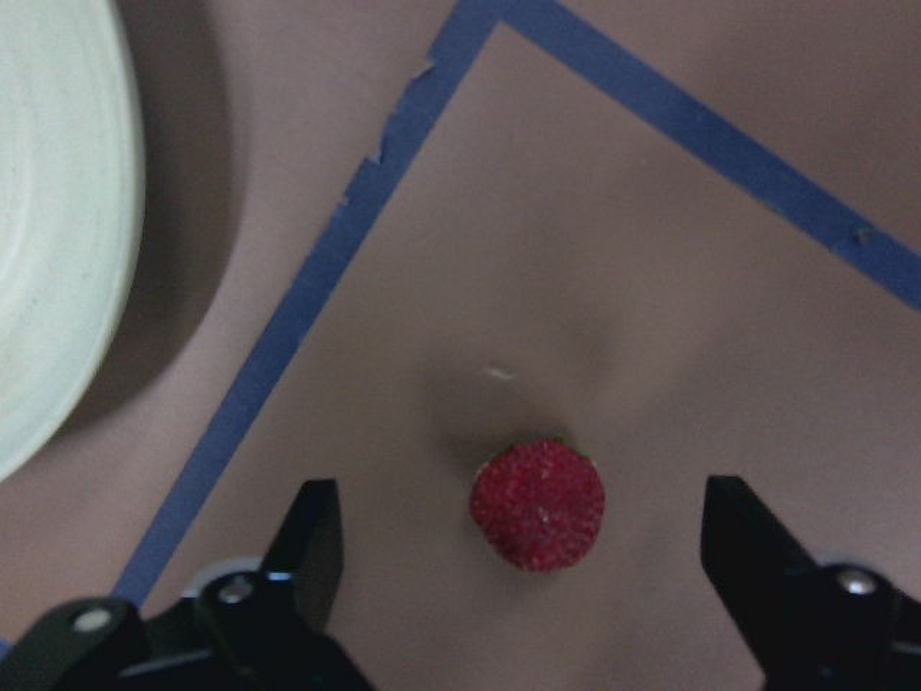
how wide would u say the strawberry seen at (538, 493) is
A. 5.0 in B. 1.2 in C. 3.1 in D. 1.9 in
B. 1.2 in
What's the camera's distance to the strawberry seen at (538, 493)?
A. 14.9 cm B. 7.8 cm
A. 14.9 cm
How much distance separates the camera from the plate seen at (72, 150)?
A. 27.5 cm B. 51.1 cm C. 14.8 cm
C. 14.8 cm
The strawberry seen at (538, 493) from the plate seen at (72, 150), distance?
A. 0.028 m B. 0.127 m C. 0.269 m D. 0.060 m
B. 0.127 m
